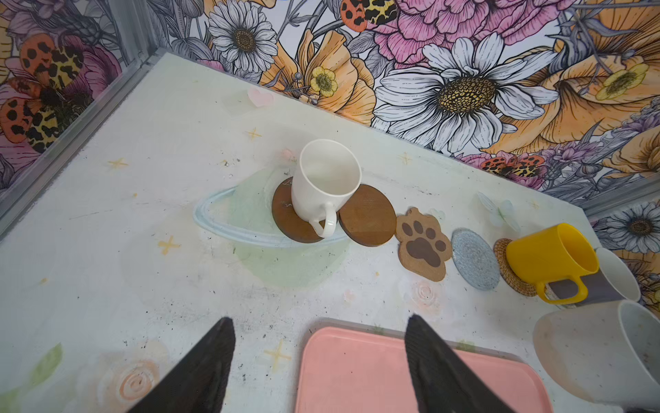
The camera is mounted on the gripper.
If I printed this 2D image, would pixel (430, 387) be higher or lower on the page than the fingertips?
lower
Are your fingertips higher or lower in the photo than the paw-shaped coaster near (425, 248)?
lower
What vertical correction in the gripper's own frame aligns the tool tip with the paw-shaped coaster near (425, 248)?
0.169 m down
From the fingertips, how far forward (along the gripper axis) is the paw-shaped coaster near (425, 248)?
0.266 m
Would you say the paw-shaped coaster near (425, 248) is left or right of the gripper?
right
